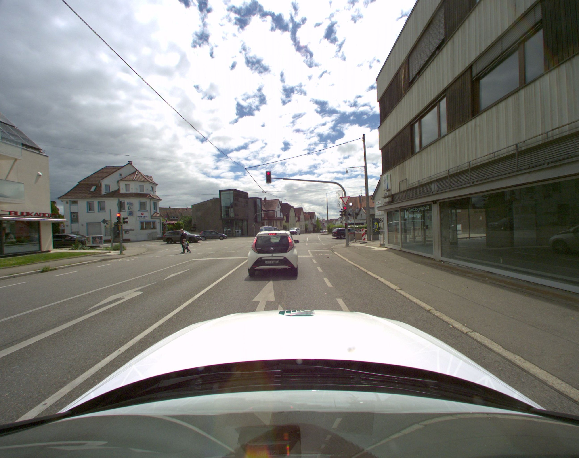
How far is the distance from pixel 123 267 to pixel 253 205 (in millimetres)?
42991

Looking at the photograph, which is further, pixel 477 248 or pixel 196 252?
pixel 196 252

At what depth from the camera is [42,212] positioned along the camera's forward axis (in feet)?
53.3

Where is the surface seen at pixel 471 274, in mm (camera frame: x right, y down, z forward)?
(4961, 1273, 6032)

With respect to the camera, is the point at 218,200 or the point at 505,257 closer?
the point at 505,257

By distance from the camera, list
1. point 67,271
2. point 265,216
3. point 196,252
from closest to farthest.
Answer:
point 67,271 < point 196,252 < point 265,216

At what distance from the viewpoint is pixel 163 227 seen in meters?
39.5

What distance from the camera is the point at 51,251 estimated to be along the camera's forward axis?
1677 centimetres

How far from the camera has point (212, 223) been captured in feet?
153

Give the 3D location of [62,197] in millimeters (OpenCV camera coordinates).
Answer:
(-37612, -4865, 35243)

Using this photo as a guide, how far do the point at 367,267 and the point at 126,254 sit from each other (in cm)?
1840

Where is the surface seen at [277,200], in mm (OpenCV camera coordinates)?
(-4949, -8491, 67644)

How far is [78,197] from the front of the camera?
3548 cm

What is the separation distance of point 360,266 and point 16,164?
849 inches

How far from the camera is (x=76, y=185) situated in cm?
3661

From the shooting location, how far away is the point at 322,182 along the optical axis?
18009 mm

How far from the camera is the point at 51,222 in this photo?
1688 centimetres

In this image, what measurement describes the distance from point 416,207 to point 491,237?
12.5ft

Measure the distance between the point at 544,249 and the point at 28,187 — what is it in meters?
30.1

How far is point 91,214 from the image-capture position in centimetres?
3580

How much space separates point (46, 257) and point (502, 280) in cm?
2187

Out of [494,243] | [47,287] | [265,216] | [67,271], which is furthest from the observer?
[265,216]

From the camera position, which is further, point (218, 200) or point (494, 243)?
point (218, 200)
